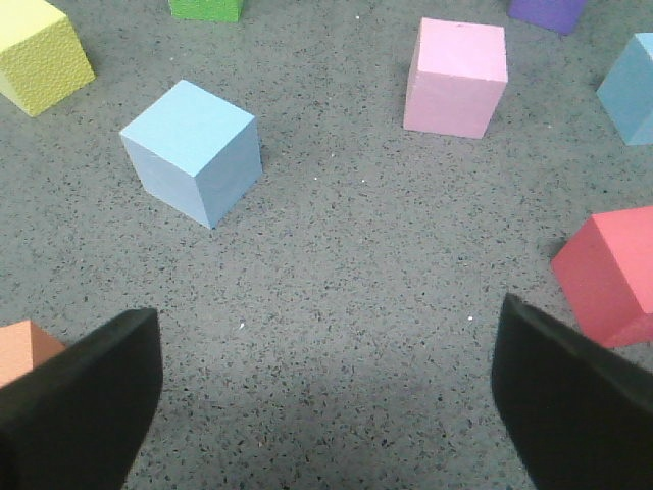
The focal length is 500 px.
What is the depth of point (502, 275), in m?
0.332
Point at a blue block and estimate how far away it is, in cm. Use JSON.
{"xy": [194, 150], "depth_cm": 30.2}
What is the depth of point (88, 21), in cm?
45.4
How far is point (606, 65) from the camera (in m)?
0.446
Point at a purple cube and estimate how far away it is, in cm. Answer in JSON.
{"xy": [558, 15], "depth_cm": 45.8}
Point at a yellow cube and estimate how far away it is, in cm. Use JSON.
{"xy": [44, 63], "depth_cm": 37.2}
